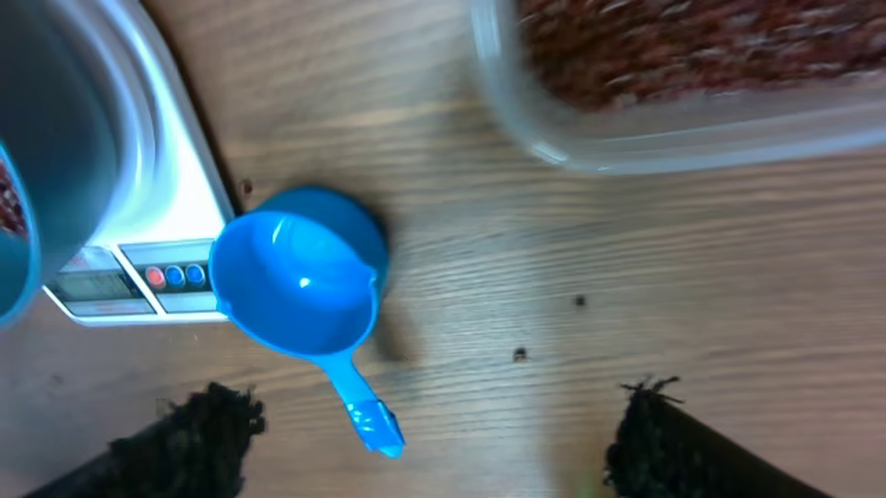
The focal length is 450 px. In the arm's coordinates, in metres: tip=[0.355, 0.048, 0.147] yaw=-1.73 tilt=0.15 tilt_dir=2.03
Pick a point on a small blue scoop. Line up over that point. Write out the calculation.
Small blue scoop: pixel (299, 253)
Spot straight below the gripper: (478, 167)
Gap right in the picture ≈ -0.103 m
Gap up in the picture ≈ -0.057 m
Picture right, in the arm's axes = (cos(yaw), sin(yaw)) = (cos(-1.73), sin(-1.73)) = (-0.159, -0.987)
Picture up, in the arm's axes = (-sin(yaw), cos(yaw)) = (0.987, -0.159)
Move = gap right * picture right + gap up * picture up = -0.103 * (-0.159, -0.987) + (-0.057) * (0.987, -0.159) = (-0.040, 0.111) m
Target = tip + move = (0.355, 0.048) + (-0.040, 0.111) = (0.315, 0.159) m
Distance to move = sqrt((-0.040)^2 + 0.111^2) = 0.118 m
Lined up already (within 0.02 m)? 0.118 >= 0.02, so no
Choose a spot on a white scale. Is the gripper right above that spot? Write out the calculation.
White scale: pixel (133, 281)
Spot straight below the gripper: (478, 167)
Gap right in the picture ≈ -0.208 m
Gap up in the picture ≈ -0.077 m
Picture right, in the arm's axes = (cos(yaw), sin(yaw)) = (cos(-1.73), sin(-1.73)) = (-0.159, -0.987)
Picture up, in the arm's axes = (-sin(yaw), cos(yaw)) = (0.987, -0.159)
Move = gap right * picture right + gap up * picture up = -0.208 * (-0.159, -0.987) + (-0.077) * (0.987, -0.159) = (-0.043, 0.218) m
Target = tip + move = (0.355, 0.048) + (-0.043, 0.218) = (0.312, 0.266) m
Distance to move = sqrt((-0.043)^2 + 0.218^2) = 0.222 m
Lined up (within 0.02 m)? 0.222 >= 0.02, so no
